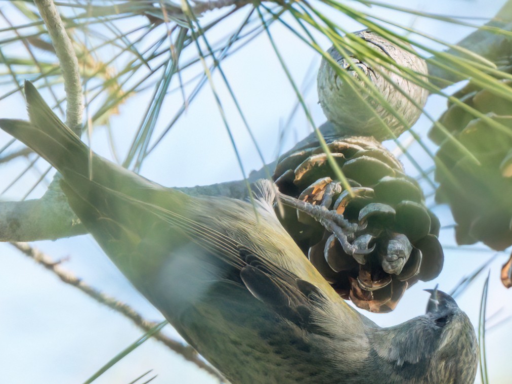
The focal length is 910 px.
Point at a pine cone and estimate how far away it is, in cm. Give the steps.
Position in the image: (364, 207)
Endpoints: (306, 147), (411, 285)
Span in the image = √((411 − 306)² + (285 − 147)²) = 173 px
Real span ≈ 4.9 cm
Distance = focal length × real span / span in the image = 910 × 4.9 / 173 = 25.8 cm
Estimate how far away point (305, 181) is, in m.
0.269
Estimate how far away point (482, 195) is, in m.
0.261
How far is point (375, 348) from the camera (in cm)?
26.8
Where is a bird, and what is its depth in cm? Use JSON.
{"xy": [258, 296], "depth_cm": 26.3}
